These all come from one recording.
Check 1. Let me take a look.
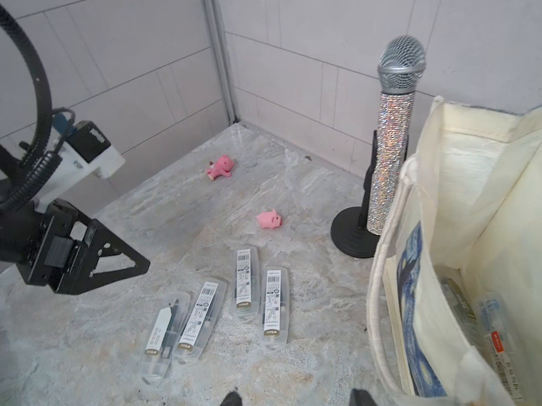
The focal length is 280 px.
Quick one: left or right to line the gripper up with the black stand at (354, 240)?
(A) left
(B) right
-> B
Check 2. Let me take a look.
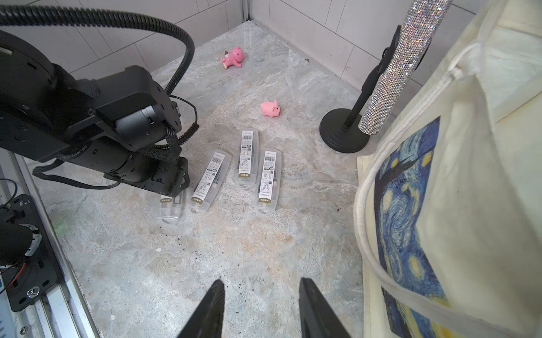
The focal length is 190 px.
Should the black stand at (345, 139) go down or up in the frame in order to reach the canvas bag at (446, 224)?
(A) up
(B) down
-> B
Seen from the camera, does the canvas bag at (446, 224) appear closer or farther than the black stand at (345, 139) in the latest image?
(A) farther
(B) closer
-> B
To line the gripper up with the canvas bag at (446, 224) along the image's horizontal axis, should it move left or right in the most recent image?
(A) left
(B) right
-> B
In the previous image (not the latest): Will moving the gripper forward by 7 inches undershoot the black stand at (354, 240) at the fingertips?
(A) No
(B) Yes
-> B
